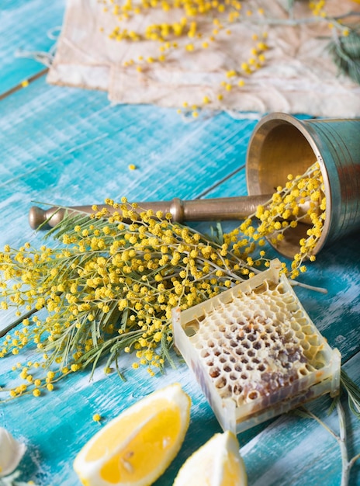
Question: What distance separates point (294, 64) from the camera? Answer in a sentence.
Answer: That's 65.2 centimetres.

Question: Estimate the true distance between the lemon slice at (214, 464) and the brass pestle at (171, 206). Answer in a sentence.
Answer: I'd say 18.4 centimetres.

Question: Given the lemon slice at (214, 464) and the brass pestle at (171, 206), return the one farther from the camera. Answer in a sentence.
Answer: The brass pestle is more distant.

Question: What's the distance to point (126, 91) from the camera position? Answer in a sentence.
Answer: Point (126, 91) sits about 66.1 centimetres away.

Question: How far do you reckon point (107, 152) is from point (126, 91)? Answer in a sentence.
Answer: It's about 5.8 centimetres.

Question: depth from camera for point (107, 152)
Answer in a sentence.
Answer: It's 63.1 centimetres away.

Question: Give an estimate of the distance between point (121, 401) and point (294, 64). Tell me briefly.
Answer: Somewhere around 29.9 centimetres.

